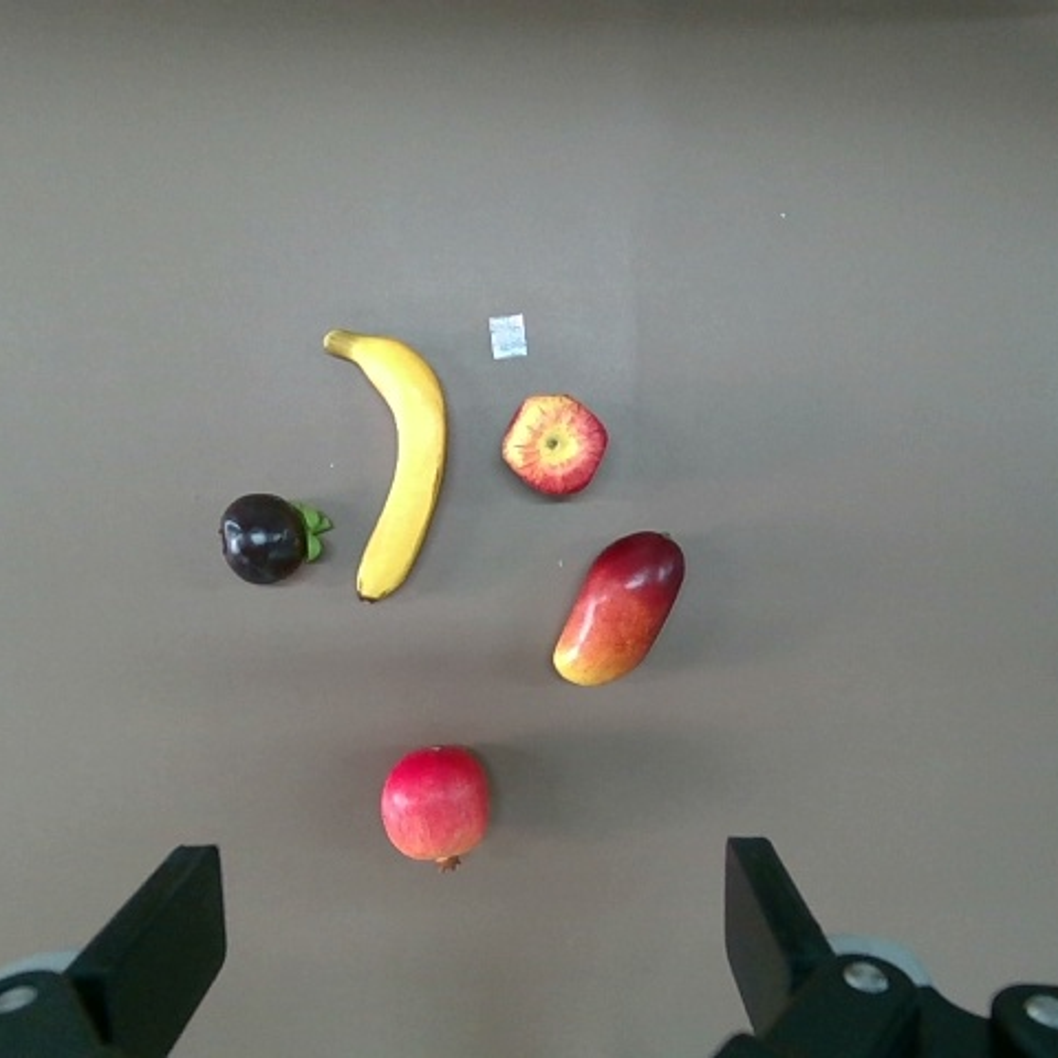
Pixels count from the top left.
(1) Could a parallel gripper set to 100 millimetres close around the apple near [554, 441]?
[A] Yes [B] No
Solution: A
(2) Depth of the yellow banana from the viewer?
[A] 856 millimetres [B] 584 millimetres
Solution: B
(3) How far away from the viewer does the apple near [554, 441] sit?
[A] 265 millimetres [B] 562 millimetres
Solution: B
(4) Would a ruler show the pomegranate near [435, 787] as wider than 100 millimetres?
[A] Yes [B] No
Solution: B
